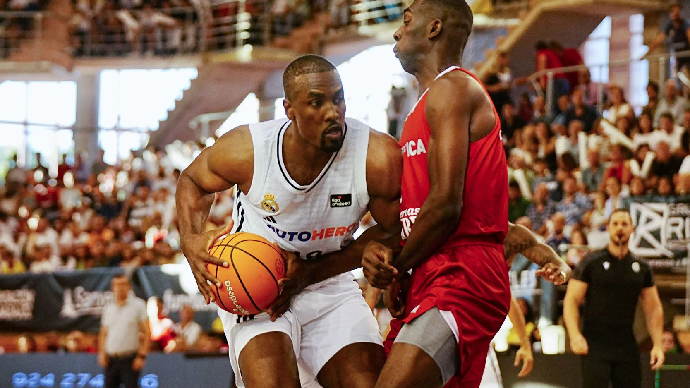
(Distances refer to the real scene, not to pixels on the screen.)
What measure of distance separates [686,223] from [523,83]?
788 centimetres

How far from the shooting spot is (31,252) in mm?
17793

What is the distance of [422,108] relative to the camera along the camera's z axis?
15.2 ft

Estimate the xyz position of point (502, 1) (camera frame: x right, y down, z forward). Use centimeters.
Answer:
(304, -372, 1911)

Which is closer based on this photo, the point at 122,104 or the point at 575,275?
the point at 575,275

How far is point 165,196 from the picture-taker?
18.3 metres

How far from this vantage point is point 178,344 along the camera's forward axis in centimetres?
1299

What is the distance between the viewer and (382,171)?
194 inches

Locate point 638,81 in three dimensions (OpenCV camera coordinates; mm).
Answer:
(6169, -2361, 20811)

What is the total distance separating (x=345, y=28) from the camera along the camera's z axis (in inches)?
875

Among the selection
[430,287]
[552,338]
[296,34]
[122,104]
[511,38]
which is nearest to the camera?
[430,287]

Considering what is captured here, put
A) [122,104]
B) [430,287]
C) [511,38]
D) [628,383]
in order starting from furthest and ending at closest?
[122,104] → [511,38] → [628,383] → [430,287]

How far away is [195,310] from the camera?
44.2 ft

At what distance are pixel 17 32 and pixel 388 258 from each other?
23165mm

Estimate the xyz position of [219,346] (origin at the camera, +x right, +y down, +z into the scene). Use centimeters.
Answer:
(-155, 188, 1228)

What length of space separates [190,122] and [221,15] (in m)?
2.86

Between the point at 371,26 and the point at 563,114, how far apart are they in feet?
26.2

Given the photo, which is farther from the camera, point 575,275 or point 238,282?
point 575,275

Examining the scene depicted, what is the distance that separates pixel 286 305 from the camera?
4975 millimetres

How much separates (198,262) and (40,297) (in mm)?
11012

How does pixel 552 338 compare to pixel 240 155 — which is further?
pixel 552 338

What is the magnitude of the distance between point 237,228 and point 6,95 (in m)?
24.9

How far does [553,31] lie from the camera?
59.6 feet
